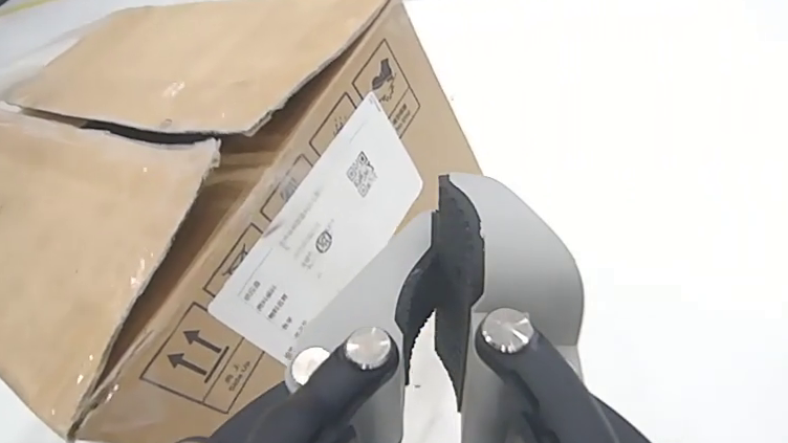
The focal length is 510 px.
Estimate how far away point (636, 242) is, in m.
0.305
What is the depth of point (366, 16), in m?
0.244
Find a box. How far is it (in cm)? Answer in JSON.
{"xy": [86, 206], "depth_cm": 22.3}
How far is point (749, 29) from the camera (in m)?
0.368
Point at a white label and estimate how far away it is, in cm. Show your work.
Position in the image: (326, 227)
Opposite edges: (249, 339), (399, 137)
Size in the image = sqrt((399 - 249)**2 + (339 - 137)**2) = 252 px
Physical size ~ 12.6 cm
Depth = focal length * physical size / size in the image = 510 * 12.6 / 252 = 25.5 cm
